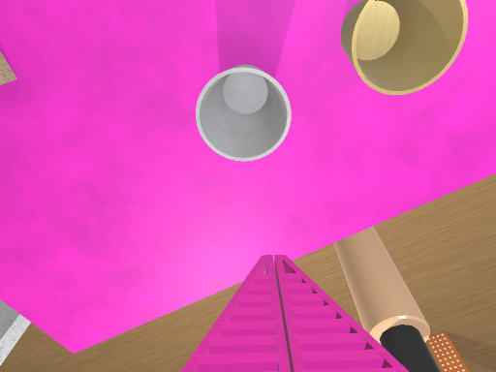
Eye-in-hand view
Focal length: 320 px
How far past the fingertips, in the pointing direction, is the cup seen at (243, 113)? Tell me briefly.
23.5 cm.
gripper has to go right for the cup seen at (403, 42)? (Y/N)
Y
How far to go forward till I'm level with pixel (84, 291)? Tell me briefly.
About 24.2 cm along the axis.
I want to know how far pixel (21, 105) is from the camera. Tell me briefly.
Roughly 33.2 cm from the viewpoint.
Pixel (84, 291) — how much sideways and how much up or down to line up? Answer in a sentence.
The move is 24.0 cm left and 28.0 cm down.
